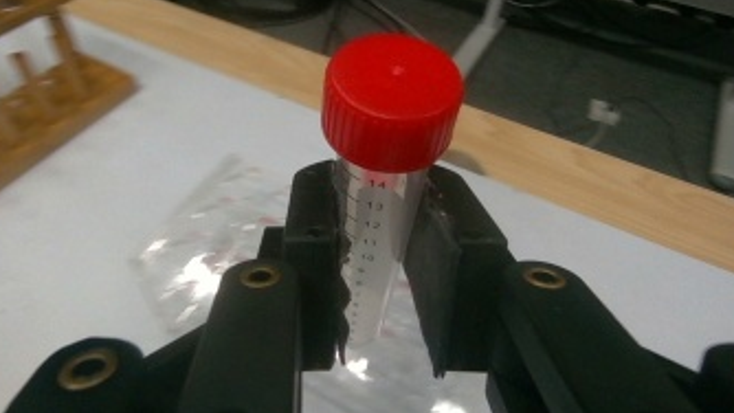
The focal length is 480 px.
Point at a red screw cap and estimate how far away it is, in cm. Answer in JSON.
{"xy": [394, 82], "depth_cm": 6.2}
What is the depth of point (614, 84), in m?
1.463
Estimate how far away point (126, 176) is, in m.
0.340
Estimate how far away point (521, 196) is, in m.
0.338
